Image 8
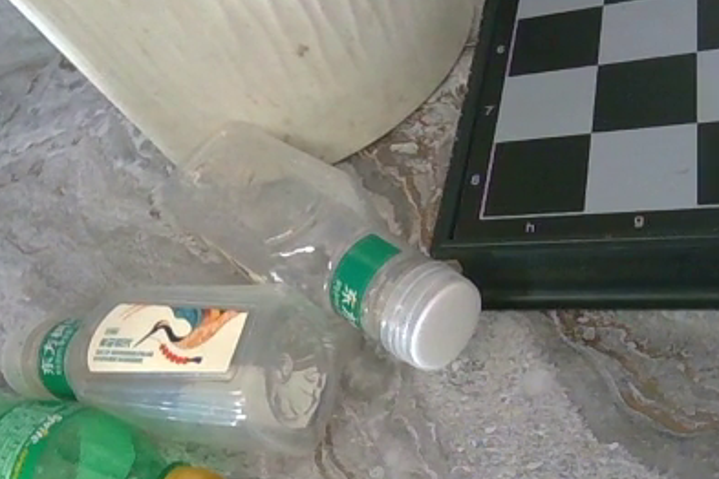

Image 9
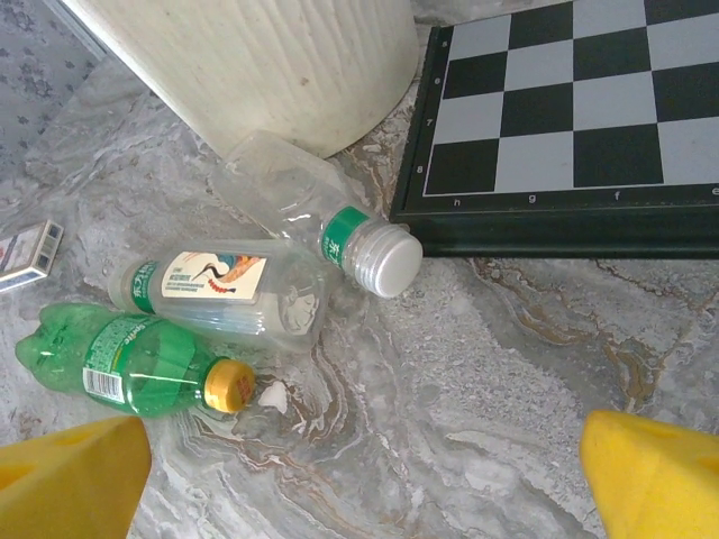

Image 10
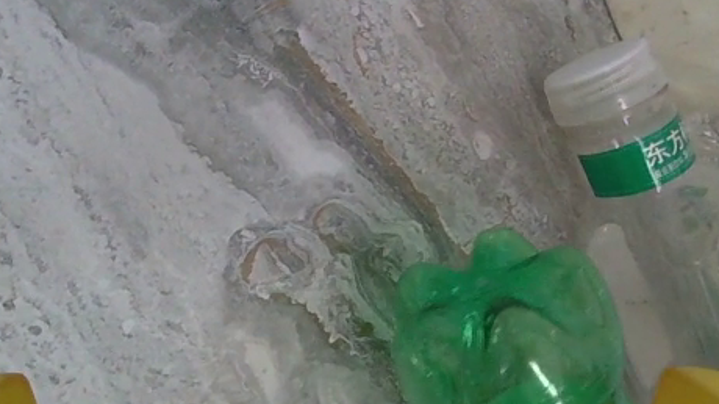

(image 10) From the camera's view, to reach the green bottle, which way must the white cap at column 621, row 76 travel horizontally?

left

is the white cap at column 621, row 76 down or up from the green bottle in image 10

up

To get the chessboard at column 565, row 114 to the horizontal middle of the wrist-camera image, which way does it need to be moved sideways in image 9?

left

